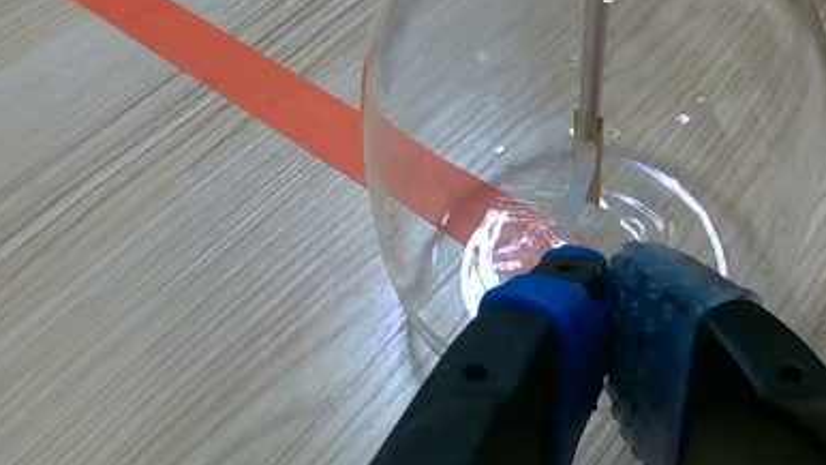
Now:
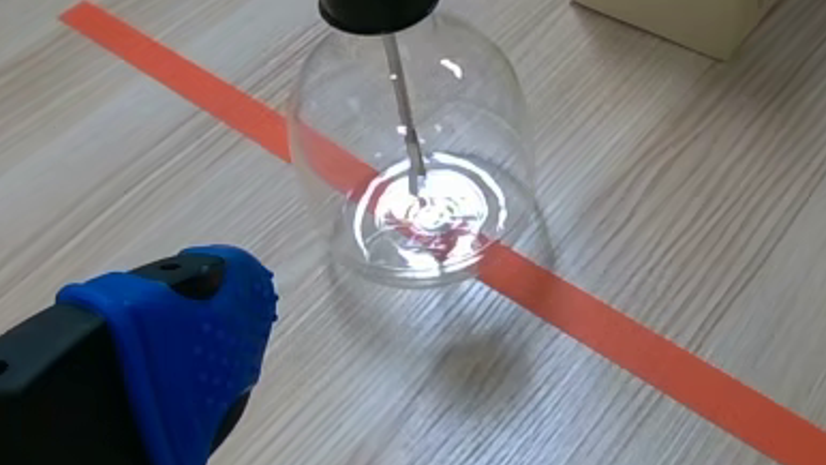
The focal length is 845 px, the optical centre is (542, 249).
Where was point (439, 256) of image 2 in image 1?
hidden
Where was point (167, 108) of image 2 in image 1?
[125, 68]
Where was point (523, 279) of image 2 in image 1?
hidden
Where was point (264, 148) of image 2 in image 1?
[286, 138]
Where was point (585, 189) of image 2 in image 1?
out of view
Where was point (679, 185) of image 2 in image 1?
out of view
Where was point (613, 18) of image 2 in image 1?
out of view
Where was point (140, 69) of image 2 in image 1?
[83, 6]
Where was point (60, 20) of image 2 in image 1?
out of view
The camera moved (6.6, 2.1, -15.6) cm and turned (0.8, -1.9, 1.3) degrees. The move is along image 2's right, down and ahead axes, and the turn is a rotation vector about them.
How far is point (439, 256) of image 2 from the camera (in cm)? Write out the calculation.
In image 1: hidden, so can't triangulate
Depth by eye ≈ 33.6 cm
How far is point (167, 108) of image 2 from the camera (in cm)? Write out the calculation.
In image 1: (125, 68)
Lens distortion: small
Corrected for the turn = (125, 68) rotated by (-0.8, 1.9, -1.3) degrees = (157, 92)
Shift in y = 92 - 108 = -16 px
Pixels from centre = 92 - 249 = -157 px
Depth = (focal length · move down - pixels from centre · move ahead) / shift = (845 · 2.1 - (-157) · (-15.6)) / (-16) = (1774.5 - 2449.2) / (-16) = -674.7 / (-16) = 42.2 cm
